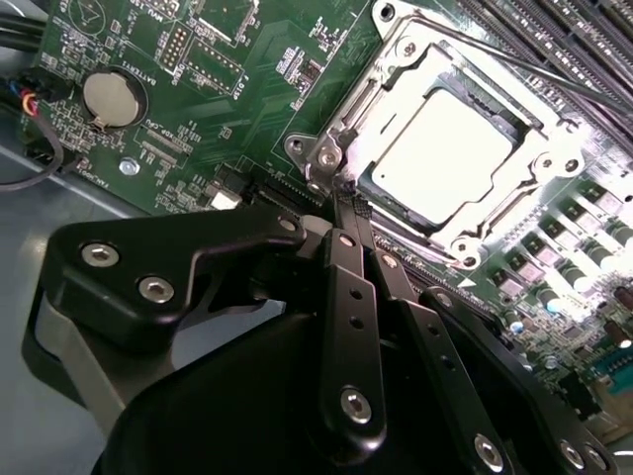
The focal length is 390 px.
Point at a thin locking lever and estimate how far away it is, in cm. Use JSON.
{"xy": [550, 74], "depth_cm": 13.7}
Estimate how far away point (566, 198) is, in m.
0.162
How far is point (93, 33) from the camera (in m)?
0.137
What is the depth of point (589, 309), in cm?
19.1
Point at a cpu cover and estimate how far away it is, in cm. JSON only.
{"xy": [416, 74], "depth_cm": 13.4}
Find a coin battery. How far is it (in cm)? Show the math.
Location: (113, 97)
Edges: (82, 97), (147, 97)
Span in pixels = 147 − 82 = 65 px
Physical span ≈ 2.3 cm
Depth = focal length × physical span ÷ span in pixels = 390 × 2.3 ÷ 65 = 13.8 cm
